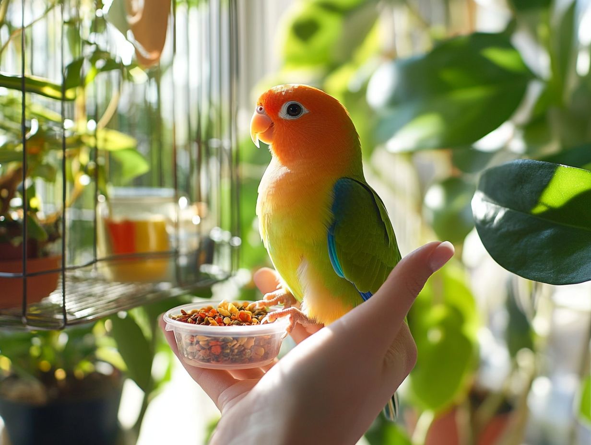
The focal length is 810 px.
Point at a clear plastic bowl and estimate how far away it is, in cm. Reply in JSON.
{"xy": [227, 340], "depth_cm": 41.8}
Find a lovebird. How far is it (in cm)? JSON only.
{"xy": [318, 207], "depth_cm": 43.0}
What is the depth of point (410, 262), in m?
0.391
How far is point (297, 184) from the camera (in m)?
0.434
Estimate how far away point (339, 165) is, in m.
0.449
